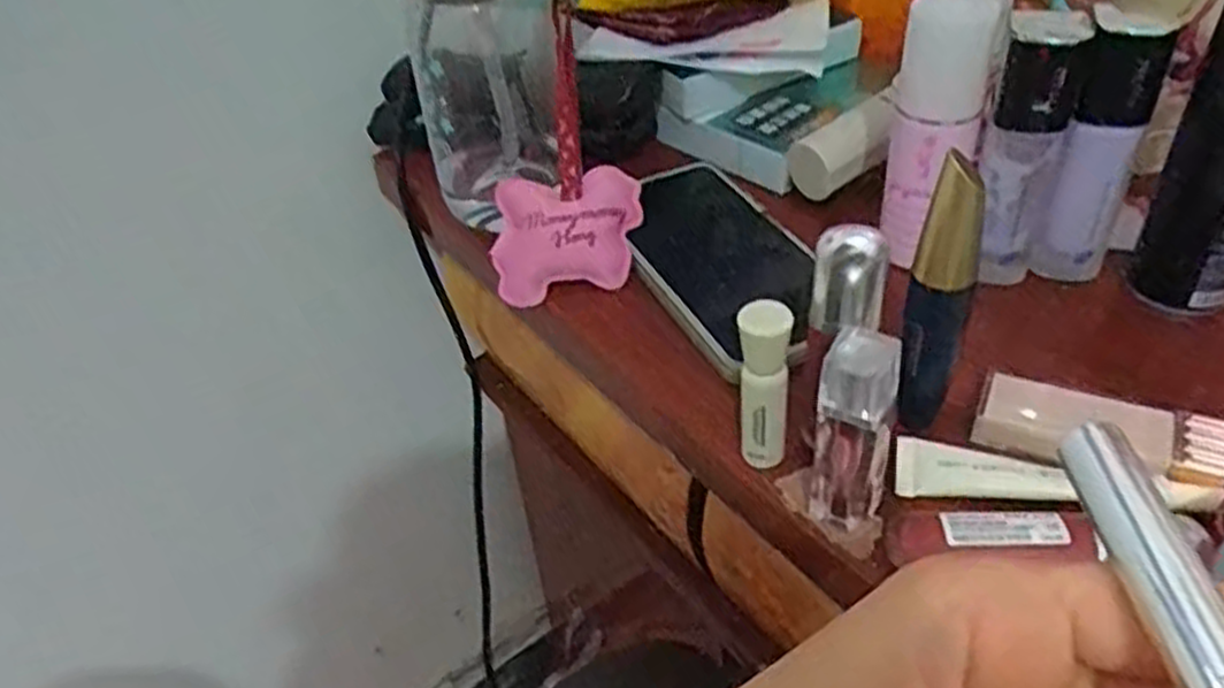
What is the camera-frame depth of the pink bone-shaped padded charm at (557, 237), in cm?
45.0
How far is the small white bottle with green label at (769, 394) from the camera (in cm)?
33.2
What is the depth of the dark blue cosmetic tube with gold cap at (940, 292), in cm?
32.0
